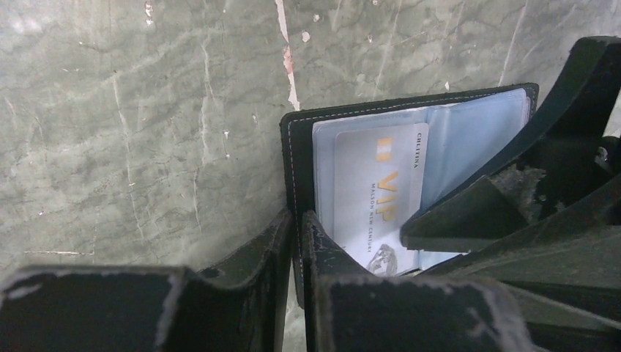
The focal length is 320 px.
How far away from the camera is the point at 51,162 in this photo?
4.44 inches

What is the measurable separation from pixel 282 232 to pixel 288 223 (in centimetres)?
1.6

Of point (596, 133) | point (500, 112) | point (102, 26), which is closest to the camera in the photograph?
point (102, 26)

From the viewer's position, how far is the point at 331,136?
0.462 feet

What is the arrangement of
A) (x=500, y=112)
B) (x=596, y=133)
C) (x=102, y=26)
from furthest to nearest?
(x=500, y=112) > (x=596, y=133) > (x=102, y=26)

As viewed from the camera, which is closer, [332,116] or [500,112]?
[332,116]

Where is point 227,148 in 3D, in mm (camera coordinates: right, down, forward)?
(-35, -12, 134)

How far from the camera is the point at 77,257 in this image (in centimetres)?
12.5

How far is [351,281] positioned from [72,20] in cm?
12.6

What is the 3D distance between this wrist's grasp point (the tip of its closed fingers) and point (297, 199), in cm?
0.8

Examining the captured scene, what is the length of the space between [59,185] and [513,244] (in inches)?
6.49

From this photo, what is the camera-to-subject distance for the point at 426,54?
0.509 feet

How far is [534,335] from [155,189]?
156 mm

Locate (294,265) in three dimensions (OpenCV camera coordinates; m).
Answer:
(-0.008, 0.045, 0.162)

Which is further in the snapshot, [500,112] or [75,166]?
[500,112]

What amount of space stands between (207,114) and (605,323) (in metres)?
0.161

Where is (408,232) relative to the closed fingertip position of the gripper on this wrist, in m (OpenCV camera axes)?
(0.058, 0.011, 0.018)

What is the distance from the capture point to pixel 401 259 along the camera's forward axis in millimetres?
177

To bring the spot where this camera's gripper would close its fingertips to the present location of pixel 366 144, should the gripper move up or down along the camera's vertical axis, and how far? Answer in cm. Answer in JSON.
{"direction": "up", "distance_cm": 3.3}

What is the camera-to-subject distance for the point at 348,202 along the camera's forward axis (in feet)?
0.499

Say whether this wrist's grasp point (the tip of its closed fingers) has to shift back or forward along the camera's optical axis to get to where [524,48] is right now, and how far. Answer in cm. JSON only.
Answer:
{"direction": "forward", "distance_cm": 2.7}

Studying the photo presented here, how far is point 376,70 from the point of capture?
0.485 feet

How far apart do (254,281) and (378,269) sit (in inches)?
4.71

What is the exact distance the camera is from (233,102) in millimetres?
129

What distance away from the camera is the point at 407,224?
0.169 metres

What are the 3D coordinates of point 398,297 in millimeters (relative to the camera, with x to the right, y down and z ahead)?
(9, 12, 33)
